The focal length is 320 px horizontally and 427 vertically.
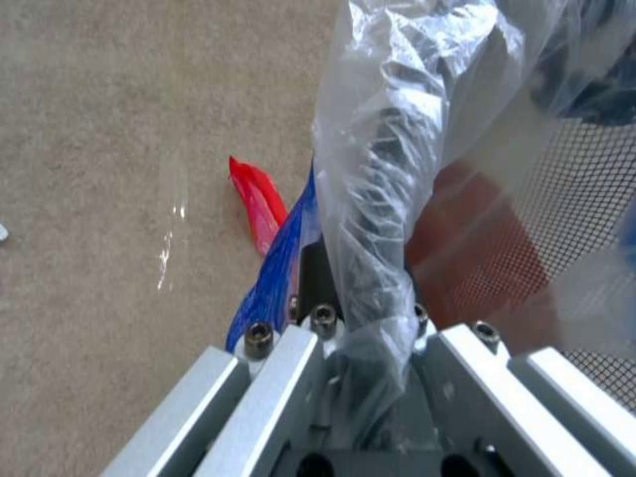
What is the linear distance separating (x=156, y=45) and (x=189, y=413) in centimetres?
67.7

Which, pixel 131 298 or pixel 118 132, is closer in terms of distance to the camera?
pixel 131 298

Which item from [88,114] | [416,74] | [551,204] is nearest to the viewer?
[416,74]

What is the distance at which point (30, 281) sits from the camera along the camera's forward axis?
1.236 feet

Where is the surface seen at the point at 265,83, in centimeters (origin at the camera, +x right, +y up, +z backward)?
(-10.5, 23.5, -65.1)

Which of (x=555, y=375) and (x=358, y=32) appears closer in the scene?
(x=555, y=375)

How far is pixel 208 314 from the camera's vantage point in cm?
42.3

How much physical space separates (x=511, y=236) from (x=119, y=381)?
397 mm

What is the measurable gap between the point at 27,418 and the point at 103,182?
236 millimetres

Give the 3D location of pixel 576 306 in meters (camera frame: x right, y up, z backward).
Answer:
(0.148, -0.029, -0.186)

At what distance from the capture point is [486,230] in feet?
0.662

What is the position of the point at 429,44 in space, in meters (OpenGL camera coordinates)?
(0.034, 0.045, -0.099)

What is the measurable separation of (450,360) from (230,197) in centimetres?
47.0

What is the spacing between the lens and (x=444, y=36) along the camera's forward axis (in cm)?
10.1

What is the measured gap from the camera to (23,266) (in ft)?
1.251

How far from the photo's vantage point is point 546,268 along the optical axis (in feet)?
0.640

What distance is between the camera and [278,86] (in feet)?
2.160

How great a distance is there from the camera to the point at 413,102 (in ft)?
0.309

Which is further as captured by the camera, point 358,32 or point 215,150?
point 215,150

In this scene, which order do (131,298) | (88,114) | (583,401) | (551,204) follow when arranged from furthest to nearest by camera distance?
(88,114) > (131,298) > (551,204) > (583,401)

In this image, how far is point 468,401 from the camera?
0.239 ft

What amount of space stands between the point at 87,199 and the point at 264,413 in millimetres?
486
